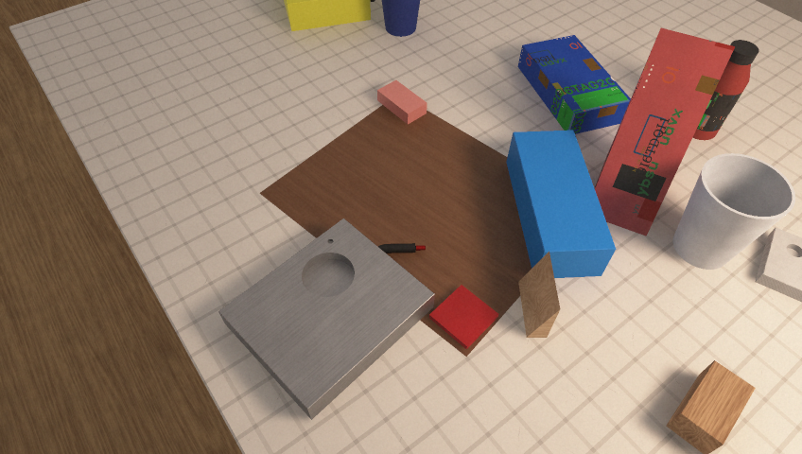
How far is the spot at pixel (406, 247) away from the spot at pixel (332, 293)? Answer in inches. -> 3.8 in
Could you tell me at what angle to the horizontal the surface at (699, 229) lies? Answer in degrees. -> 83°
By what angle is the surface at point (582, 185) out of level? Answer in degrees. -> 0°
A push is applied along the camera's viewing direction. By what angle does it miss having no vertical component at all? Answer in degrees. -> 53°
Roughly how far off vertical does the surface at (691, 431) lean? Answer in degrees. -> 0°
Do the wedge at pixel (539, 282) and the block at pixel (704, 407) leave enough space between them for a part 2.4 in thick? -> yes
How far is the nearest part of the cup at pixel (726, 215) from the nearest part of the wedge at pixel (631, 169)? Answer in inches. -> 0.9 in
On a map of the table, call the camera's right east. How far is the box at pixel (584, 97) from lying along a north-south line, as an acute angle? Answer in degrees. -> 18°
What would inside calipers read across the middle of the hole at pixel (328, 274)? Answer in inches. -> 2.1 in
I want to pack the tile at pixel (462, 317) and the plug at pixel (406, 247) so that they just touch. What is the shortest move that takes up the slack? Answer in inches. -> 2.3 in
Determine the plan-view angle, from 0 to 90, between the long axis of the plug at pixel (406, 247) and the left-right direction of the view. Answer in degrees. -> 2°
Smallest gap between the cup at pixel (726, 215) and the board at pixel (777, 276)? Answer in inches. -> 1.1 in
